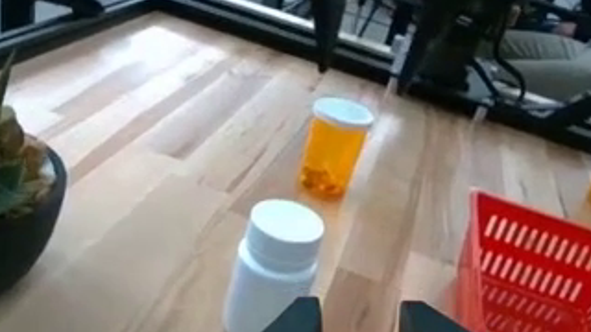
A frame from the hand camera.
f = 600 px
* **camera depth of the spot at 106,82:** 54 cm
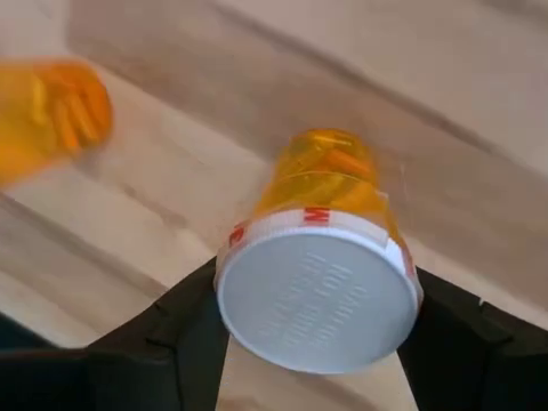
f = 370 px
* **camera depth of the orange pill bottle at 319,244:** 7 cm
